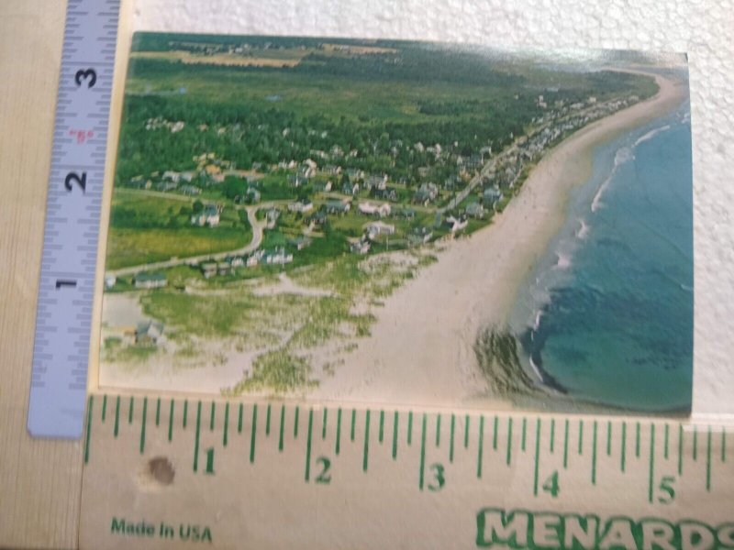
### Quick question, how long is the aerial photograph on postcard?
about 13.5 cm

